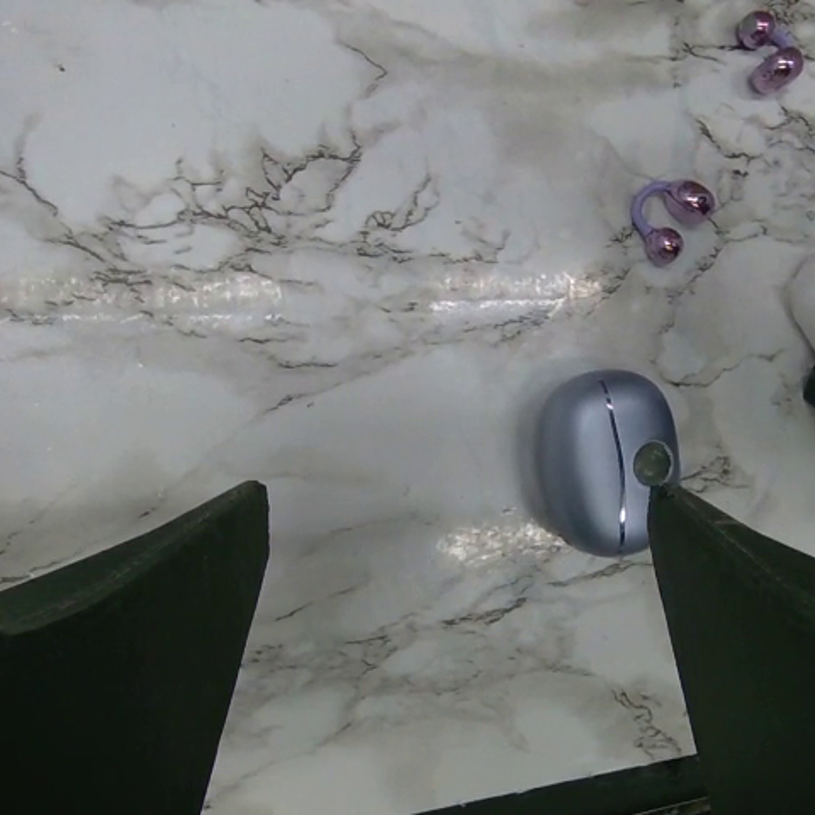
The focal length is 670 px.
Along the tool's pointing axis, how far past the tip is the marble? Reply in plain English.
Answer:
That'd be 9.3 cm.
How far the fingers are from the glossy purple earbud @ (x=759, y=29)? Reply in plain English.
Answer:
approx 21.6 cm
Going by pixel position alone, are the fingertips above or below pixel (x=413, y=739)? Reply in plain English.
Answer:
The fingertips appear above pixel (x=413, y=739) in the photo.
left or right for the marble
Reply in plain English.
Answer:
Left for the marble.
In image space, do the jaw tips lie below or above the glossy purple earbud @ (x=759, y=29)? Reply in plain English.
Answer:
The jaw tips appear below the glossy purple earbud @ (x=759, y=29) in the photo.
